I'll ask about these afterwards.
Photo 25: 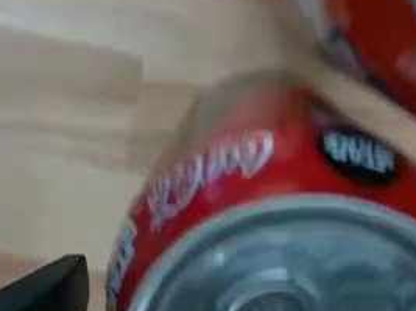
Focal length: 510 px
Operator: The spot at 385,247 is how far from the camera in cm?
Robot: 7.1cm
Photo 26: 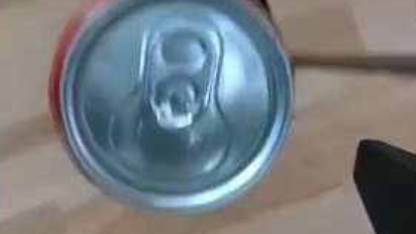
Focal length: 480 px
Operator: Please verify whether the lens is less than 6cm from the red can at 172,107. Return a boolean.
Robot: False
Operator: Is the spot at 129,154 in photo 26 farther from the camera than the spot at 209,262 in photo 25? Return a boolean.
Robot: True
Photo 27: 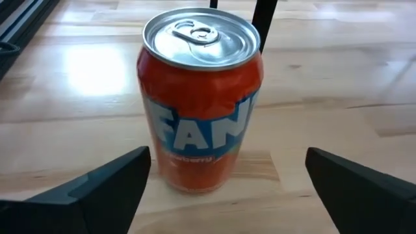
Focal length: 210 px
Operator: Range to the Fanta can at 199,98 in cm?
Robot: 9.8cm
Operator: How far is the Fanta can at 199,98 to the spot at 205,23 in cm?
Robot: 4.5cm
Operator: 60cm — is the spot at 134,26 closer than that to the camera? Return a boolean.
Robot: True
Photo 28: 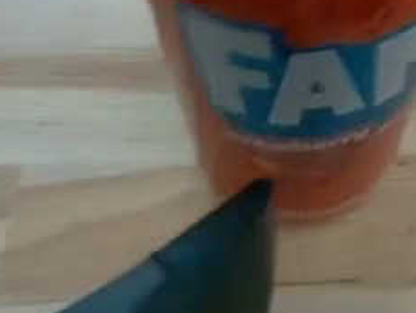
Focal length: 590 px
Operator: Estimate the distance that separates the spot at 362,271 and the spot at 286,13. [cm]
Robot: 10.9cm
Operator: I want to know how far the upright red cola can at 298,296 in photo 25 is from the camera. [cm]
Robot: 7.3cm
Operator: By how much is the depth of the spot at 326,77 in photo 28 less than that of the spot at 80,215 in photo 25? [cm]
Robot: 10.0cm
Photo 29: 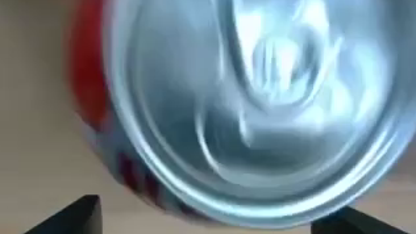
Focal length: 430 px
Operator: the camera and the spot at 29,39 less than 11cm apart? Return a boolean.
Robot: False
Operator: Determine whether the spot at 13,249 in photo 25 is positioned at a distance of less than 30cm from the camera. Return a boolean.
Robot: True
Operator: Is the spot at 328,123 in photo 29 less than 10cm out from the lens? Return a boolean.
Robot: True
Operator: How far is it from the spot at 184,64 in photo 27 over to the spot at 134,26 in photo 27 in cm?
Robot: 29.6cm
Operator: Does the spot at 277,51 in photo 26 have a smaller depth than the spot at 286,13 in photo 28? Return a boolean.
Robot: False
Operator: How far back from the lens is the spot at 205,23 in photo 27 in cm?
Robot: 11.4cm
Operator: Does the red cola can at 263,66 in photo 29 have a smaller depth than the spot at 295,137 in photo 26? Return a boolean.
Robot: True
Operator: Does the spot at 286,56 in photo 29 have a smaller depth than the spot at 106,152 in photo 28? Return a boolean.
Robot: True
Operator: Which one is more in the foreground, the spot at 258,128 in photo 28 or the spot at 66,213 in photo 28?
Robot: The spot at 258,128 in photo 28
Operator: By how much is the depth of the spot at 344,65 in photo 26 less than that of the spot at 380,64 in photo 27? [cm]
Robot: 7.3cm
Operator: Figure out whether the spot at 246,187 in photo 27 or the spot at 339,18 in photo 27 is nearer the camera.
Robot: The spot at 246,187 in photo 27
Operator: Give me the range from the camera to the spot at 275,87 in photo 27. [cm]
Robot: 26.3cm
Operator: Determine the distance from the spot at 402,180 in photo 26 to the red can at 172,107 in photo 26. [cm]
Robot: 4.9cm
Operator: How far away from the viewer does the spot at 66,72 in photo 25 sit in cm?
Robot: 18.7cm
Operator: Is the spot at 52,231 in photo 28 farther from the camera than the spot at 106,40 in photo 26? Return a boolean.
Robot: True
